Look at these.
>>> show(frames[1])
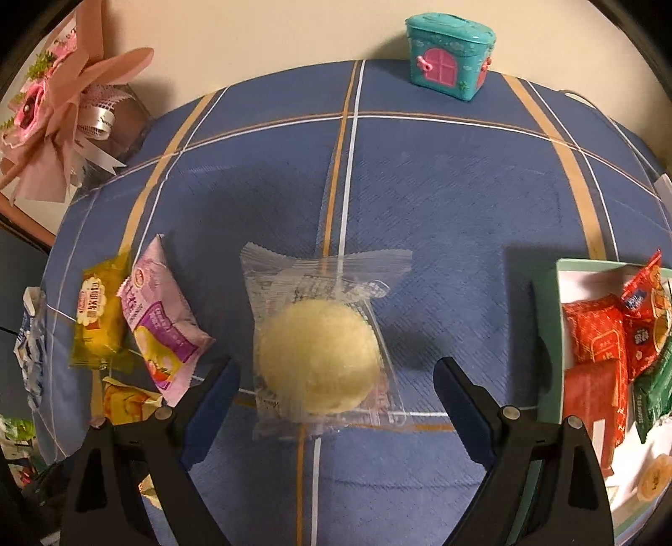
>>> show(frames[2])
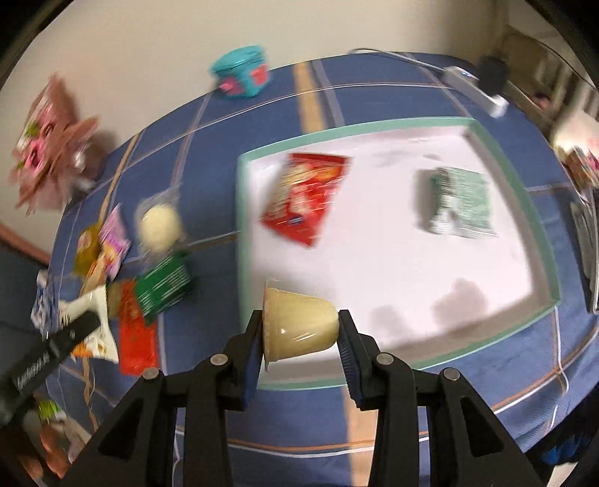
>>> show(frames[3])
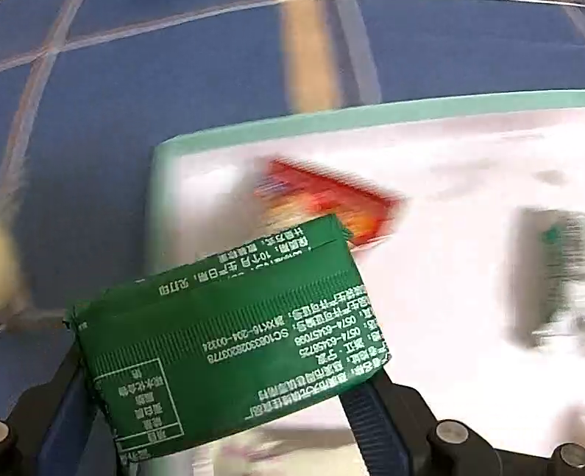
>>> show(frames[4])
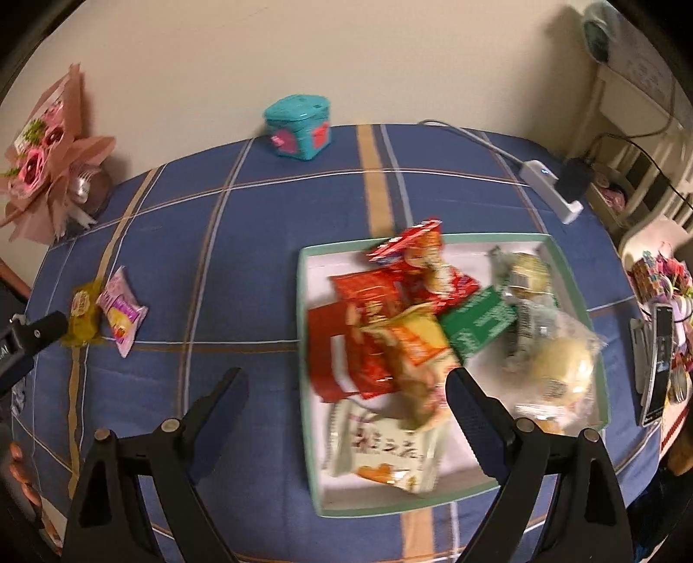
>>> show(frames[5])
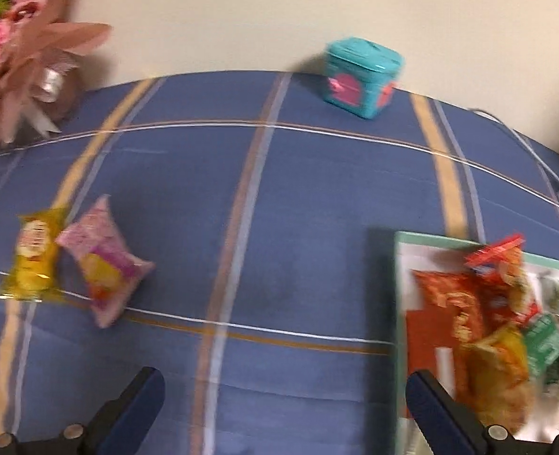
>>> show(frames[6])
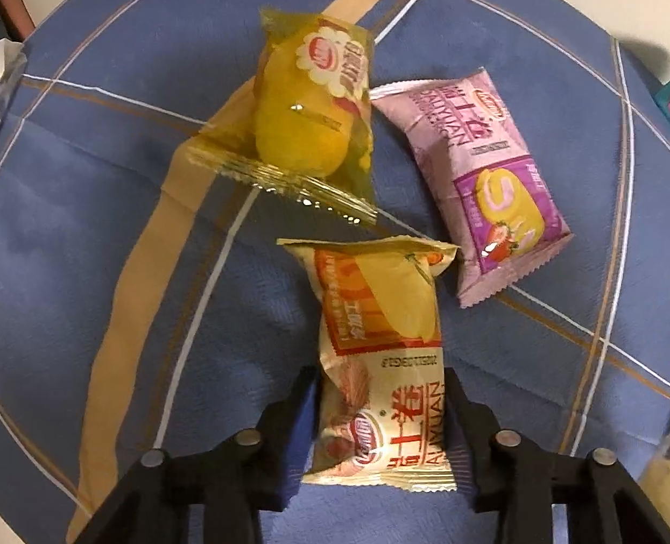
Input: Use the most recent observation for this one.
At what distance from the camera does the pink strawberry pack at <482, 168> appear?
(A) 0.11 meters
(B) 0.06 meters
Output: (A) 0.11 meters
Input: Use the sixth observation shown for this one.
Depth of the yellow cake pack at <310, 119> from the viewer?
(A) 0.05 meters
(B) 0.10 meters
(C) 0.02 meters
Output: (B) 0.10 meters
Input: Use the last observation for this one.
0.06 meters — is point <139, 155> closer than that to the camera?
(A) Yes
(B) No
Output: (B) No
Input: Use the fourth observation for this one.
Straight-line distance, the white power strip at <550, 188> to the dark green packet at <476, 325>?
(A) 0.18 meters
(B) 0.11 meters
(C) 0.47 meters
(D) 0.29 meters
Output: (D) 0.29 meters
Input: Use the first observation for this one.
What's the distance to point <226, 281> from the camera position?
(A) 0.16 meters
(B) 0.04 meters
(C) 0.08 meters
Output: (A) 0.16 meters
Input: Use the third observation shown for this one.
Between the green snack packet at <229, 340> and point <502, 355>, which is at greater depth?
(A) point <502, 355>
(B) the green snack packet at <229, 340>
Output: (A) point <502, 355>
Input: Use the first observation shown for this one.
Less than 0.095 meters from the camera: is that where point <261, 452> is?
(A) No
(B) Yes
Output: (A) No
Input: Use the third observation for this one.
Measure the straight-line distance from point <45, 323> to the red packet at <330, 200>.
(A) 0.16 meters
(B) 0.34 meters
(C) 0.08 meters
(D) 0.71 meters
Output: (A) 0.16 meters
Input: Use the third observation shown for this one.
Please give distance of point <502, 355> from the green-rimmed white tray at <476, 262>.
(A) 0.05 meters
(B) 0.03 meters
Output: (A) 0.05 meters
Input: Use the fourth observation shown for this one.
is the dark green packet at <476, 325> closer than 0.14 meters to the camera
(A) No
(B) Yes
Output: (A) No
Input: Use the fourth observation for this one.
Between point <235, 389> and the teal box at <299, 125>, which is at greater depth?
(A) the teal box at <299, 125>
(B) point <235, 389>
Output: (A) the teal box at <299, 125>
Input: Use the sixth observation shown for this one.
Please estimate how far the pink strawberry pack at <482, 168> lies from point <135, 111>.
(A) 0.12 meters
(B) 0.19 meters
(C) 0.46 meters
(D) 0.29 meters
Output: (B) 0.19 meters
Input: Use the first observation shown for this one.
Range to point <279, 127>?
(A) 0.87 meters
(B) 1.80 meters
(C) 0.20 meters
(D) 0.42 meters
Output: (C) 0.20 meters
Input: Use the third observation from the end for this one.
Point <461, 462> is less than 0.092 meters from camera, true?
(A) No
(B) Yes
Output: (A) No
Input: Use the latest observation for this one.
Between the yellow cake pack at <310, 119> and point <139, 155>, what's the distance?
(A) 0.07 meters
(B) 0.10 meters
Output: (B) 0.10 meters
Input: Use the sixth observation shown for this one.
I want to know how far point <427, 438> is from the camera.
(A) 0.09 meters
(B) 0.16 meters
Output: (A) 0.09 meters
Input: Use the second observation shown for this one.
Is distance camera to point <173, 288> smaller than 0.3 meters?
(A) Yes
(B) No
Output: (A) Yes
